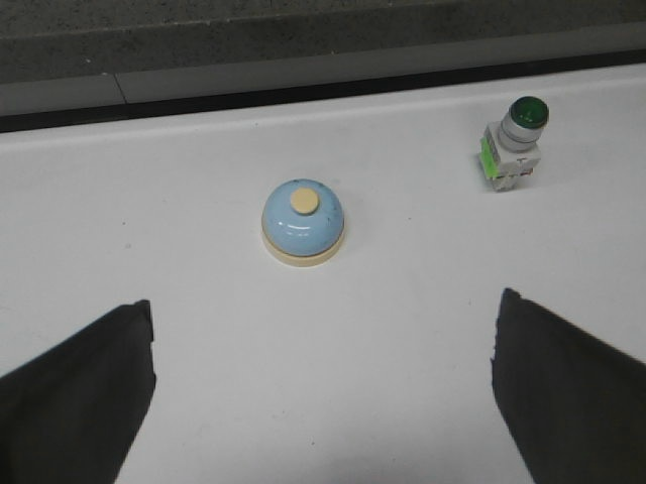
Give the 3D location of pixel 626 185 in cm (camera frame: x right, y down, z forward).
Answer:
(24.5, -2.8, 40.5)

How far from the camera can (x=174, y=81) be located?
396 millimetres

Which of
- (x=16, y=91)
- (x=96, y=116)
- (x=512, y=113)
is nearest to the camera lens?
(x=512, y=113)

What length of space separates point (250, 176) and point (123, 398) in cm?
32.0

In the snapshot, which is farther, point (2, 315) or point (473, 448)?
point (2, 315)

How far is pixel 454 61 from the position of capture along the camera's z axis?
1.407 ft

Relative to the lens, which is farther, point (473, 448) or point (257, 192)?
point (257, 192)

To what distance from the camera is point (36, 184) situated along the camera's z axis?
15.21 inches

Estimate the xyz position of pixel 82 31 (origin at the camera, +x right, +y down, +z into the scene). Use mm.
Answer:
(-160, -125, 331)

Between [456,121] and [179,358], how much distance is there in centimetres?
29.3

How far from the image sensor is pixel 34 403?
6.6 centimetres

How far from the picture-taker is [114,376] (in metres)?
0.084

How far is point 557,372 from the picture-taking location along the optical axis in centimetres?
8.2

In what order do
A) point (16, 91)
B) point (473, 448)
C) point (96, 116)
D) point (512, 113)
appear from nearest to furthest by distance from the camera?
1. point (473, 448)
2. point (512, 113)
3. point (16, 91)
4. point (96, 116)

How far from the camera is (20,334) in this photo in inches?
13.11

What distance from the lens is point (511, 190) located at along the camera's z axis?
400mm

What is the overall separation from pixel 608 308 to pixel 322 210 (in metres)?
0.215

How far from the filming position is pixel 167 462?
30.1 cm

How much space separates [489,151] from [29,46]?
33.1cm

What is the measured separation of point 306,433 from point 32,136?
31.7cm

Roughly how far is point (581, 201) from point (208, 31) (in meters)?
0.312

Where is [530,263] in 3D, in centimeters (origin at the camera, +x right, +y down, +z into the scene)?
(15.4, 3.3, 37.0)

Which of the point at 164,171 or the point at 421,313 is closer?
the point at 421,313
